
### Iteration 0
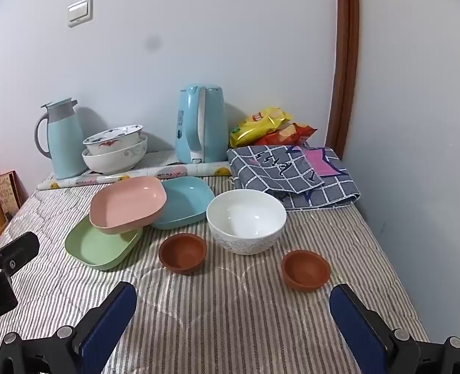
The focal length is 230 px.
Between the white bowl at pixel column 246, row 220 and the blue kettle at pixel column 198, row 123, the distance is 0.241 m.
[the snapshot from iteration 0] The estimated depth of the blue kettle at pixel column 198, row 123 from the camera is 0.482 m.

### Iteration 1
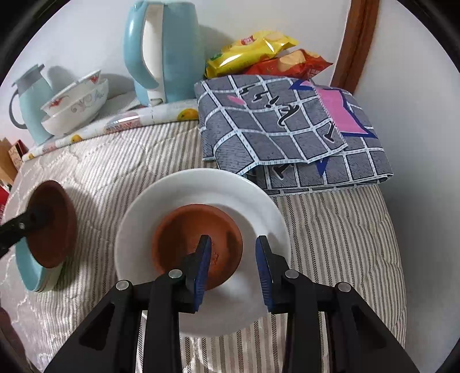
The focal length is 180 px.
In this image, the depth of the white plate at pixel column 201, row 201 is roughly 0.151 m.

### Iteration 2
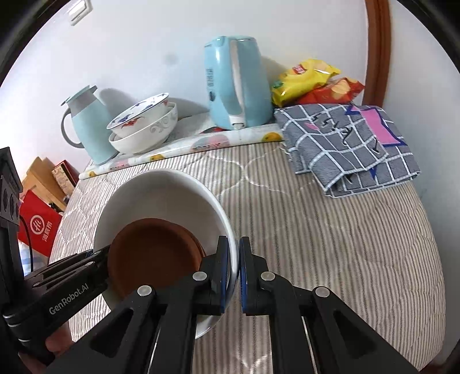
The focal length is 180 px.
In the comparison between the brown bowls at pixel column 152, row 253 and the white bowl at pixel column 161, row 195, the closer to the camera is the brown bowls.
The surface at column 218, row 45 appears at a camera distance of 0.202 m.
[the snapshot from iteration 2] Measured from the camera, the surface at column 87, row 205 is 0.346 m away.
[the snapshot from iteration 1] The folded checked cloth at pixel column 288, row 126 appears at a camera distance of 0.207 m.
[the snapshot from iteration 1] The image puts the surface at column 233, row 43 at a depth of 0.273 m.
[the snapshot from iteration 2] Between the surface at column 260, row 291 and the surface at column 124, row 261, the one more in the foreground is the surface at column 260, row 291.
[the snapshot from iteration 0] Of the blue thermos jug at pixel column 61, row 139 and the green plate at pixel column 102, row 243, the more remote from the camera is the blue thermos jug.
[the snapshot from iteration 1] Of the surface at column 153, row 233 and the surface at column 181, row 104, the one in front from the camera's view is the surface at column 153, row 233.
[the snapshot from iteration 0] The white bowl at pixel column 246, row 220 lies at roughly 0.387 m from the camera.
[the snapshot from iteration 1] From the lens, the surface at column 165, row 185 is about 0.134 m away.
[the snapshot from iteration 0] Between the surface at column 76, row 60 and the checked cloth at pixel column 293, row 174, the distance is 0.745 m.
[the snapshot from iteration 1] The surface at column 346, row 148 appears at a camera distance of 0.203 m.
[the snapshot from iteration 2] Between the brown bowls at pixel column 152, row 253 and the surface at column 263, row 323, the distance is 0.151 m.
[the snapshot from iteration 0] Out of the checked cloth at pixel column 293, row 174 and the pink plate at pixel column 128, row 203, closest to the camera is the pink plate.
